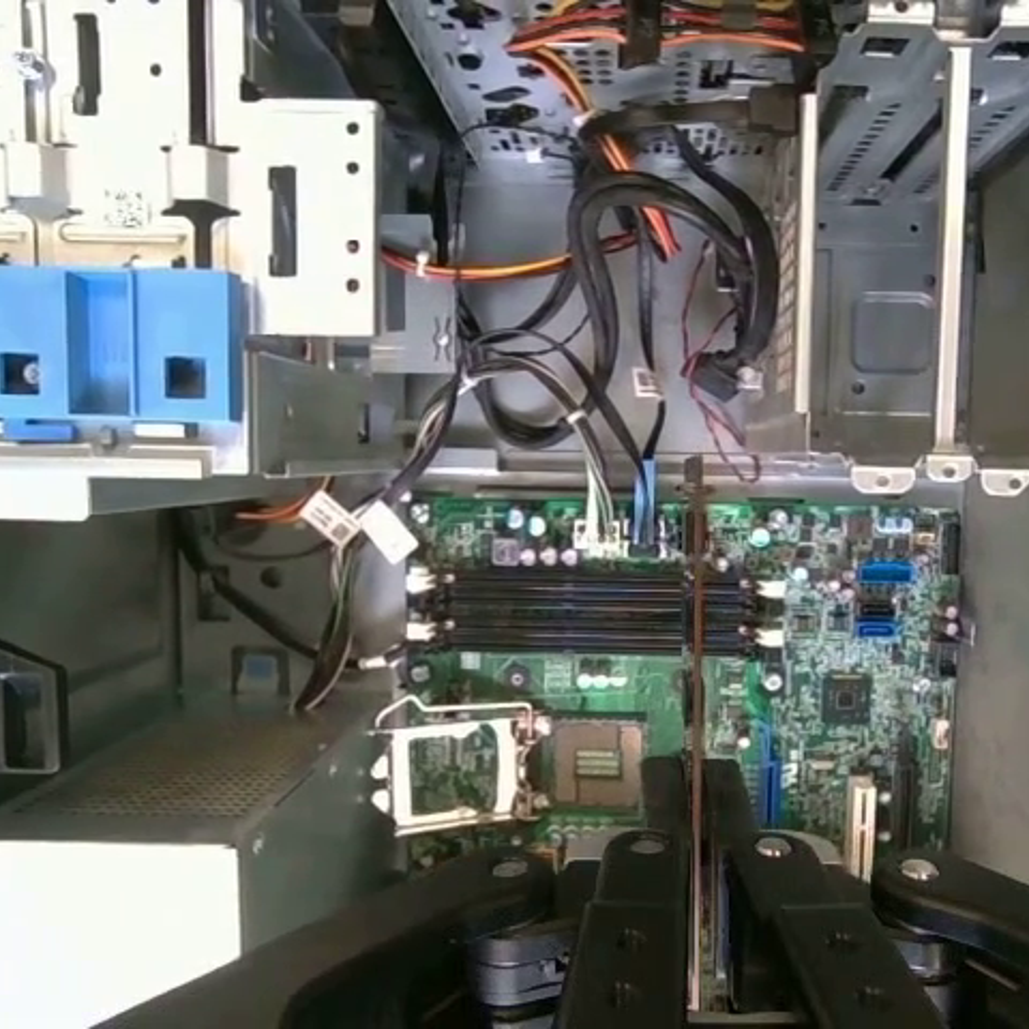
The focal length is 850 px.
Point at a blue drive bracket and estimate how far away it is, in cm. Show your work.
Position in the image: (56, 352)
Opposite edges: (92, 424), (94, 270)
Size in the image = sqrt((94 - 92)**2 + (424 - 270)**2) = 154 px
True size ~ 4.0 cm
Depth = focal length * true size / size in the image = 850 * 4.0 / 154 = 22.1 cm
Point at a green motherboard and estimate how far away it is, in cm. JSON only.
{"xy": [828, 691], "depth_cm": 37.6}
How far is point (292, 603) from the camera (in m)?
0.385
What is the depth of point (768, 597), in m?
0.356
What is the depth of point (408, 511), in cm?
36.7
